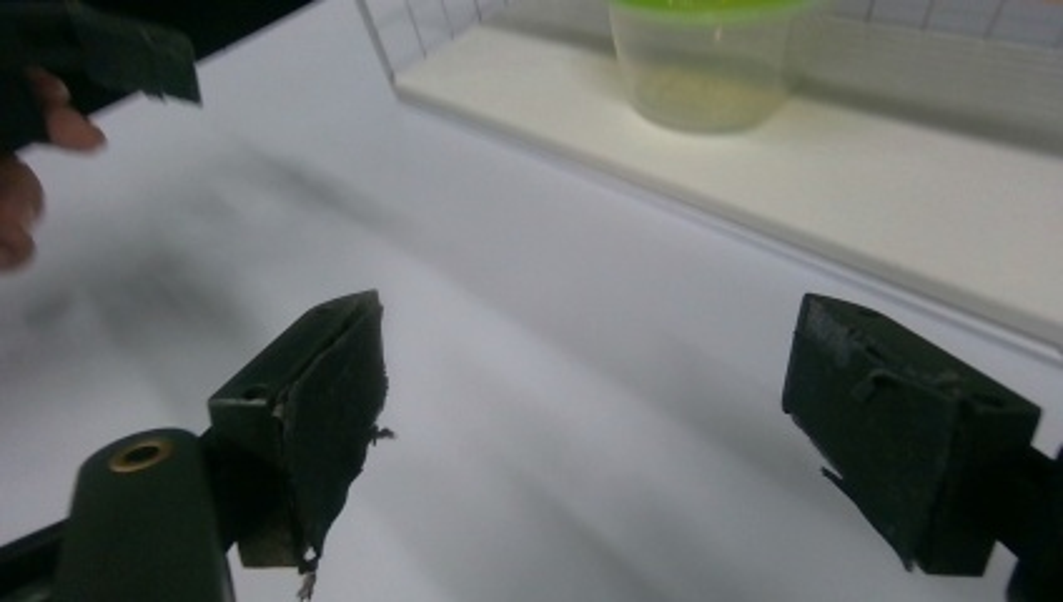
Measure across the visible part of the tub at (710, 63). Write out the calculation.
Actual size: about 6.9 cm
Edges: (620, 66), (785, 66)
Size in pixels = 785 - 620 = 165 px
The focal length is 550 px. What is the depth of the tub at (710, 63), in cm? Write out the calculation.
Depth = focal length * actual size / size in pixels = 550 * 6.9 / 165 = 23.0 cm
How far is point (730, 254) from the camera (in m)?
0.21
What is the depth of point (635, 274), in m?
0.22
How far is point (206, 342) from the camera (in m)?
0.24
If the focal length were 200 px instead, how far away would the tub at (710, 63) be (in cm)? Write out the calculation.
Depth = focal length * actual size / size in pixels = 200 * 6.9 / 165 = 8.4 cm
